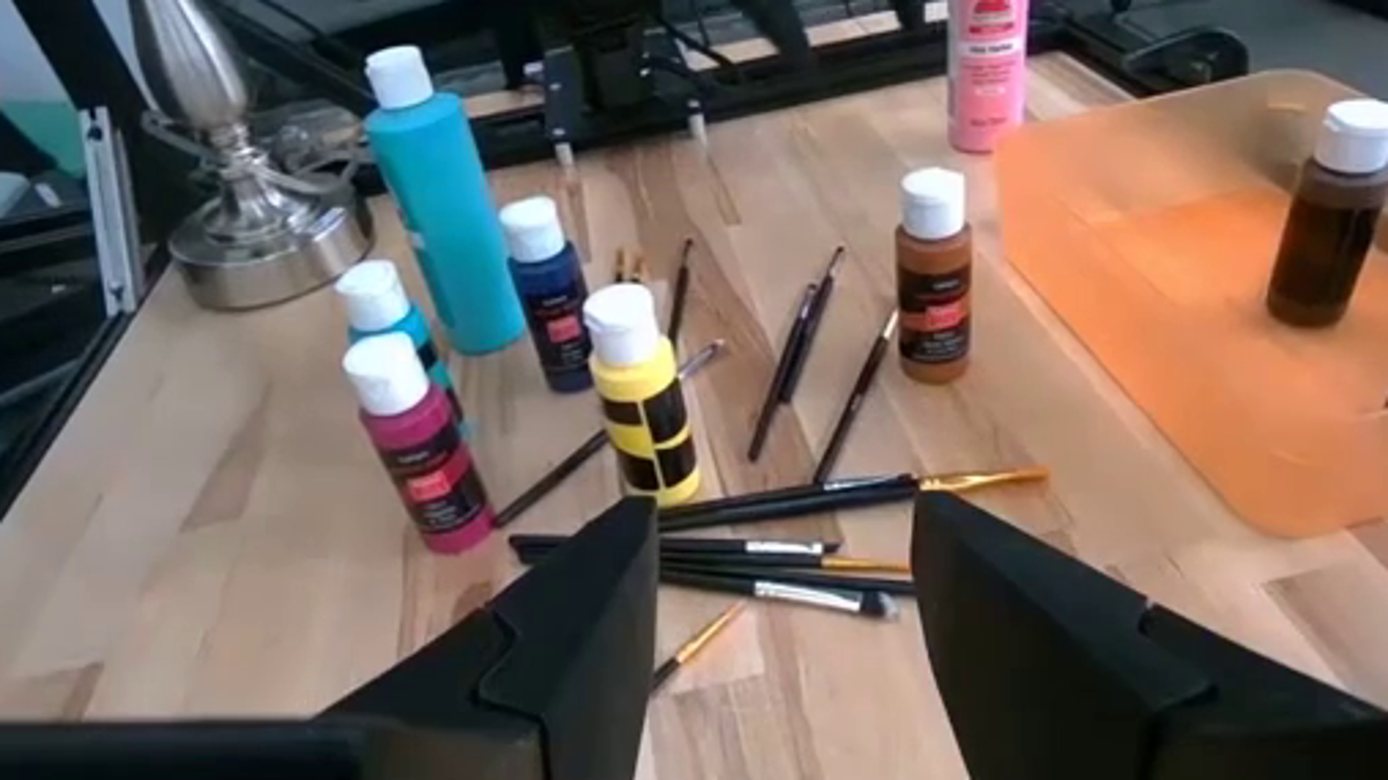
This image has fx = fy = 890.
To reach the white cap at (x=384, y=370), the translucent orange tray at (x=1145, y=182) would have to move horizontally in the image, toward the left.
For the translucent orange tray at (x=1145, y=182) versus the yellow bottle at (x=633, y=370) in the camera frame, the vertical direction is up.
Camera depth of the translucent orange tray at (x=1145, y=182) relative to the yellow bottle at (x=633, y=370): farther.
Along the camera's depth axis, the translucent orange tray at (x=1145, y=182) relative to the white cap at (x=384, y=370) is farther.
